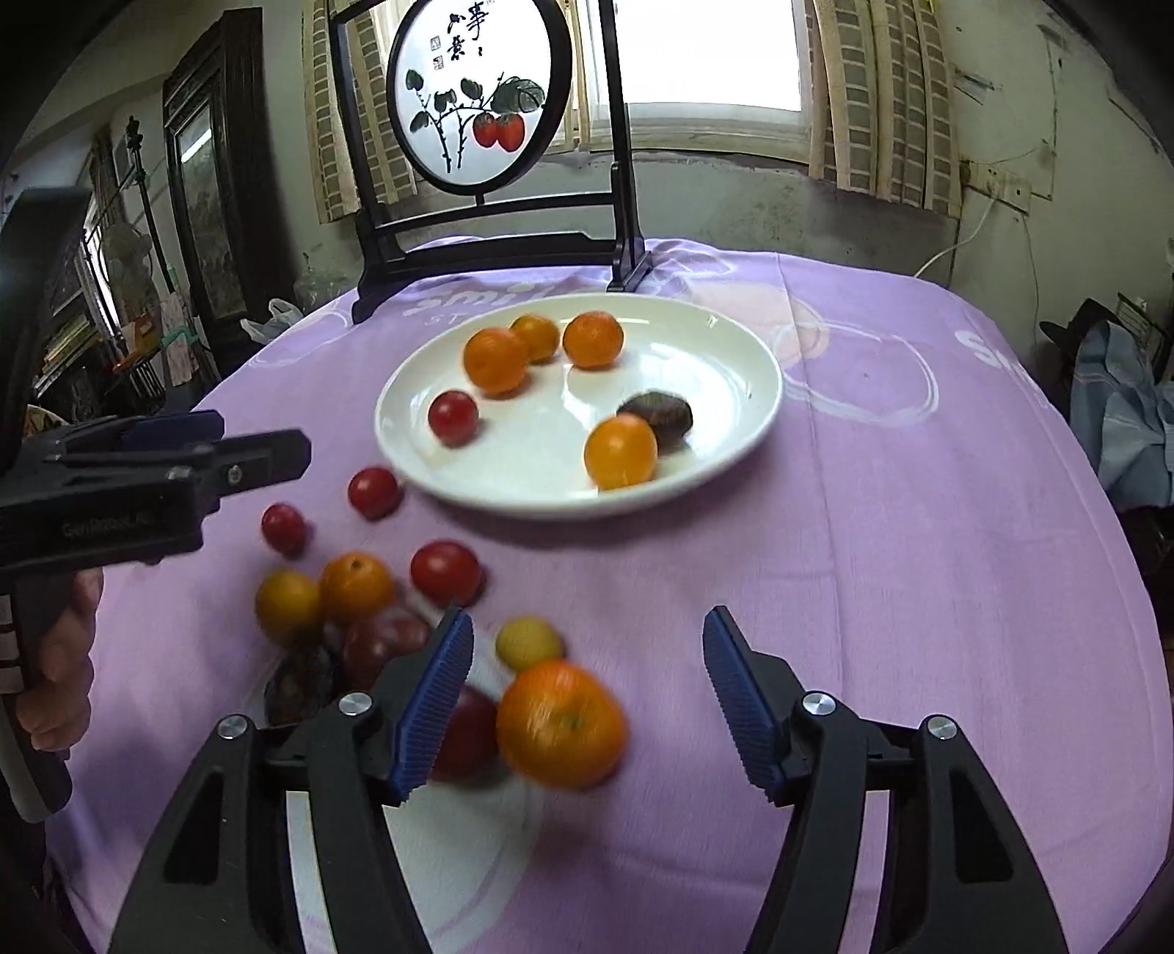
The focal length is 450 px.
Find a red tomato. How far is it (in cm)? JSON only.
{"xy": [446, 571], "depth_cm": 18.1}
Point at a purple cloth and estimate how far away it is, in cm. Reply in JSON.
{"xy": [919, 538], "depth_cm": 18.7}
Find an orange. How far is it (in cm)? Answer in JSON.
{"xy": [560, 723], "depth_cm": 12.3}
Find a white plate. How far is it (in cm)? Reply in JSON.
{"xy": [523, 461], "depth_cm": 25.1}
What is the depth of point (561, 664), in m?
0.14
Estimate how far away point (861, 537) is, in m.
0.20
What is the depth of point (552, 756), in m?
0.12
